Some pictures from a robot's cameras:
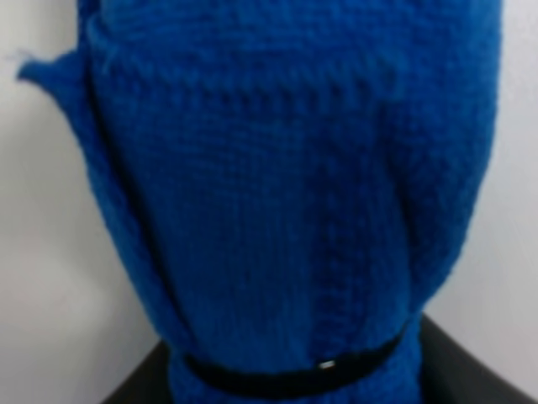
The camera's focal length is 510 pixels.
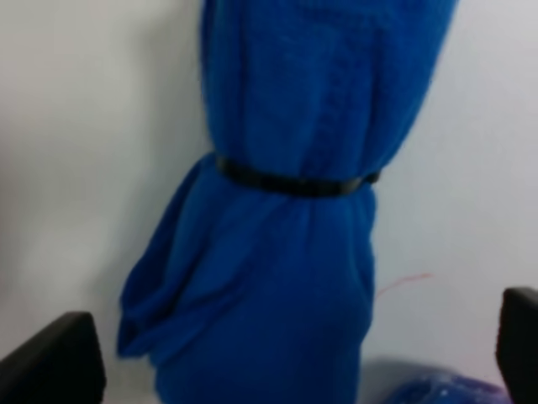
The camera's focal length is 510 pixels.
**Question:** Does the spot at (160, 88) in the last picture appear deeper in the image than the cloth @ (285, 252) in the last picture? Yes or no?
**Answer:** Yes

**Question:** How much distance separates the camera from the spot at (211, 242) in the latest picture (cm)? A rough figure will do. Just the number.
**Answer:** 13

